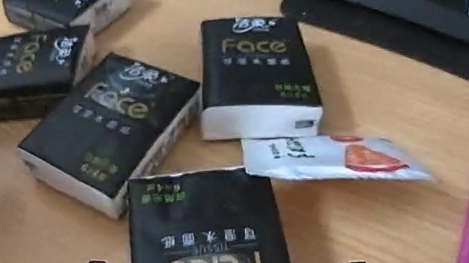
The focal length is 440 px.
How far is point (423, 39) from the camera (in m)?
0.219
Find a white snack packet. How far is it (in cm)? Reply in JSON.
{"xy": [323, 155], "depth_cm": 14.0}
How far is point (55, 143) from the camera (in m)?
0.151
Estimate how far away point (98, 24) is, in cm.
21.7
